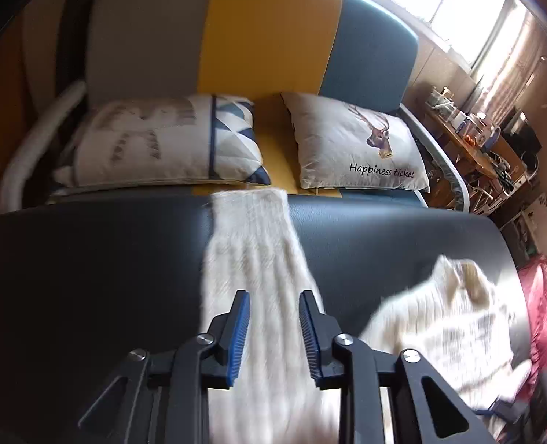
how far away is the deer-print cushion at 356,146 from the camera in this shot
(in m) I'd say 0.570 m.
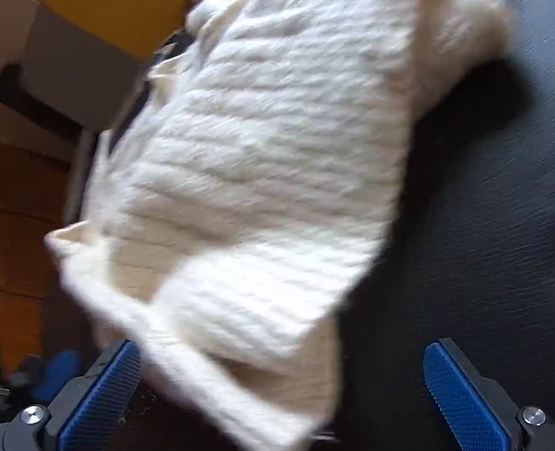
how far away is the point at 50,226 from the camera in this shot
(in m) I'd say 1.372 m.
